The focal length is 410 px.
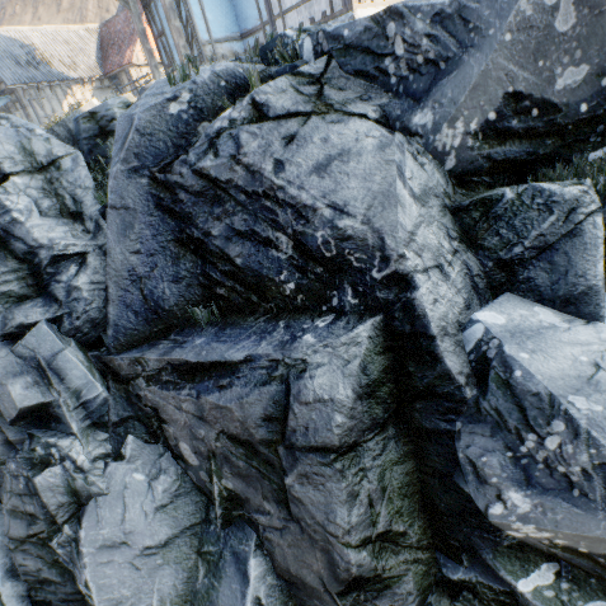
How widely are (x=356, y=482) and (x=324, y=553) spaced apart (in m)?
1.18

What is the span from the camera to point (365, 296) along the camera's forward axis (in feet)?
16.7

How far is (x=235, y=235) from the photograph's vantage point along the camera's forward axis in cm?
586

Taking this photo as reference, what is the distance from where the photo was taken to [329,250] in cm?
514

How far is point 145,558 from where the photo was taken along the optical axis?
20.3 feet

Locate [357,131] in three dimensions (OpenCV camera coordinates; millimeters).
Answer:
(708, -2204, 5266)

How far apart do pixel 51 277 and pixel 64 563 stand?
4.54 m

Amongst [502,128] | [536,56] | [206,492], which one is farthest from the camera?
[206,492]

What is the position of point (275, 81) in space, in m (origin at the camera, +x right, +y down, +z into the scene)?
(-0.37, -2.99, 5.57)

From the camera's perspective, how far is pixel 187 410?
586cm

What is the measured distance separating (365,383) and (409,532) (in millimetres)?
2388

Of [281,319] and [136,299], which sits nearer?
[281,319]

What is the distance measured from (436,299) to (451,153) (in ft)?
6.67

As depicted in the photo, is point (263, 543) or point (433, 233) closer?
point (433, 233)

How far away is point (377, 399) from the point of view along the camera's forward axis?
16.5ft

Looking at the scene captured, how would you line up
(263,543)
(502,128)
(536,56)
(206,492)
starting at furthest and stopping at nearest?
1. (206,492)
2. (263,543)
3. (502,128)
4. (536,56)

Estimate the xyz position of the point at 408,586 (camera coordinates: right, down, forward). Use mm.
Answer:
(1491, 4002, 5632)

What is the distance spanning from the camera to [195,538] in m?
6.35

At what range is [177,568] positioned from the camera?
20.3 ft

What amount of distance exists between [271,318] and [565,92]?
475 cm

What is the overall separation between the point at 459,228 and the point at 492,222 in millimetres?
408

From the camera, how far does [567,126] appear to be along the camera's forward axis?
210 inches

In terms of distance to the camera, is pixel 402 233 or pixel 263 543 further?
pixel 263 543
